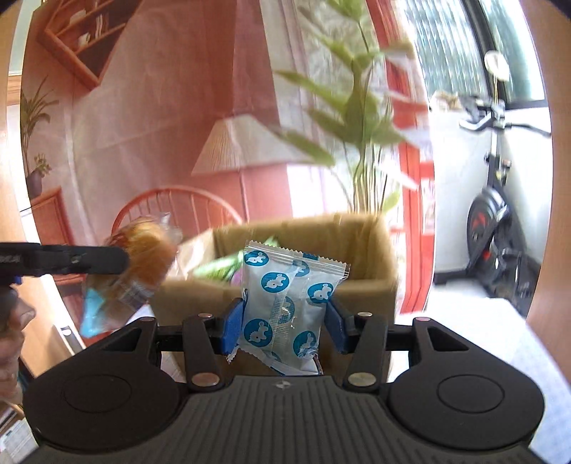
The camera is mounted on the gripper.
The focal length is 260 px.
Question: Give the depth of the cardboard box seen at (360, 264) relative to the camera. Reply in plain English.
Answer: About 0.400 m from the camera.

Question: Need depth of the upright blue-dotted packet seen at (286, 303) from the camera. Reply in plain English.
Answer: The upright blue-dotted packet seen at (286, 303) sits about 0.125 m away.

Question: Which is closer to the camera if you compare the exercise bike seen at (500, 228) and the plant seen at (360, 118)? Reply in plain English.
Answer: The plant sits closer.

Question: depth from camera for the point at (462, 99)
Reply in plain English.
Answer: 0.965 m or so.

